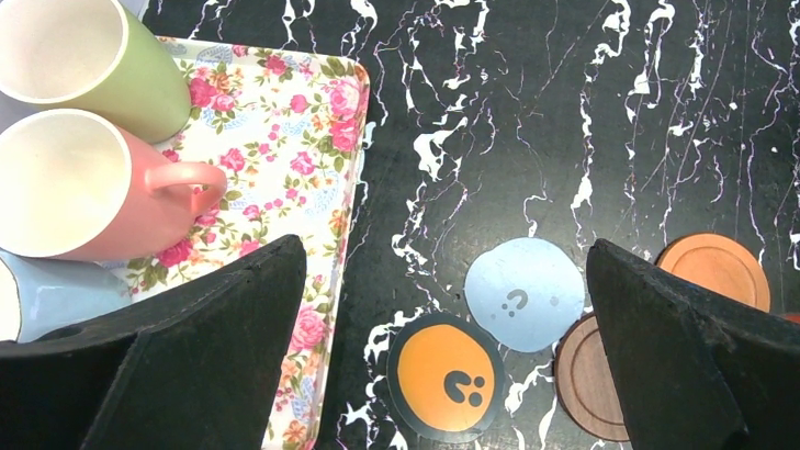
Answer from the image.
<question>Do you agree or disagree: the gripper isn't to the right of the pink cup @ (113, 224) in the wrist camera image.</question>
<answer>disagree</answer>
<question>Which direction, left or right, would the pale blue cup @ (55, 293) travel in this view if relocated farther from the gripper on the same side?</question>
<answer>left</answer>
